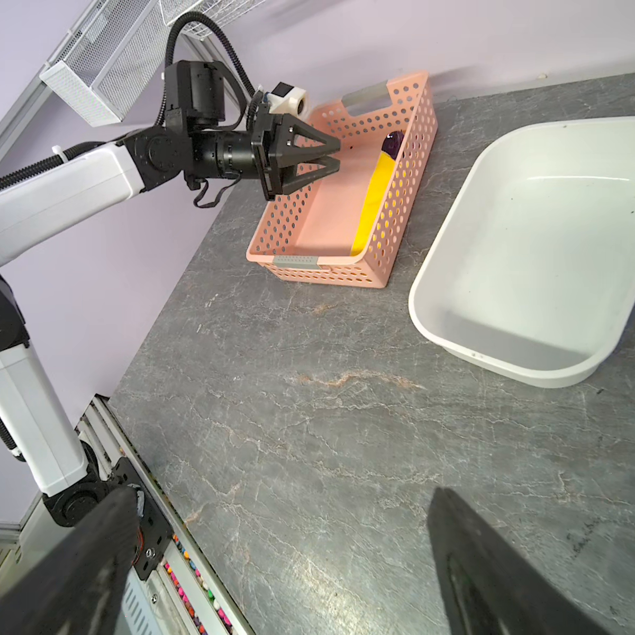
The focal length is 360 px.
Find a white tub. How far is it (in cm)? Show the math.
Pixel: (527, 283)
Endpoints: (492, 370), (594, 119)
Apparent size = sqrt((594 - 492)^2 + (370 - 119)^2) = 271 px
Real size: about 25.0 cm
Depth = focal length * real size / apparent size = 360 * 25.0 / 271 = 33.2 cm
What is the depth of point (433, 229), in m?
0.465
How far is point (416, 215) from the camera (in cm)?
49.3
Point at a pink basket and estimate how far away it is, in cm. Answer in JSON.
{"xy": [301, 243], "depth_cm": 60.5}
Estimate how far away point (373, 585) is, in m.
0.335
